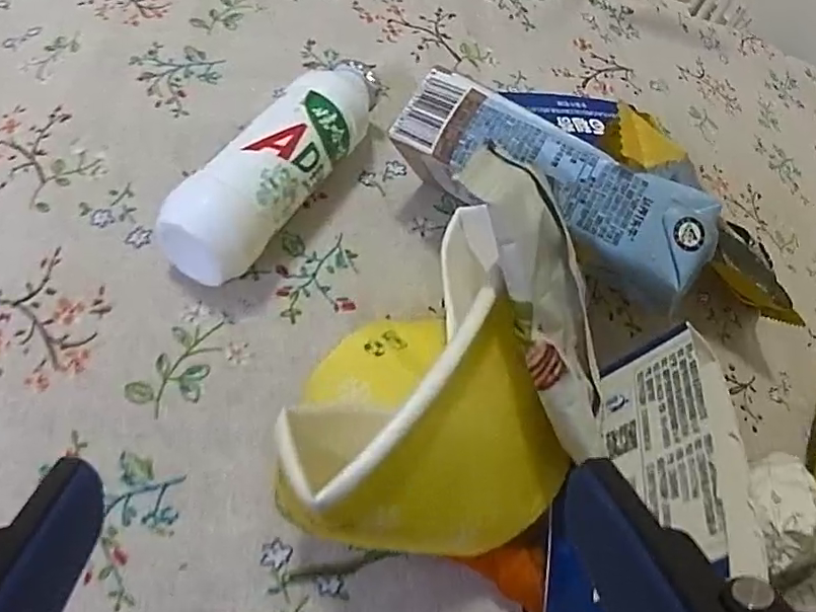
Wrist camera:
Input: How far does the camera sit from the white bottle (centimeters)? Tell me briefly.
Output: 21 cm from the camera.
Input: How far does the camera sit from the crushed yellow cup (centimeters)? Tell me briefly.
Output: 12 cm from the camera.
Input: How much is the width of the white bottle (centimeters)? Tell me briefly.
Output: The white bottle: about 3 cm.
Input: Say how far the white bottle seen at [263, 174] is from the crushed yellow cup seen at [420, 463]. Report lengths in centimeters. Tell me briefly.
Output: 12 cm or so.
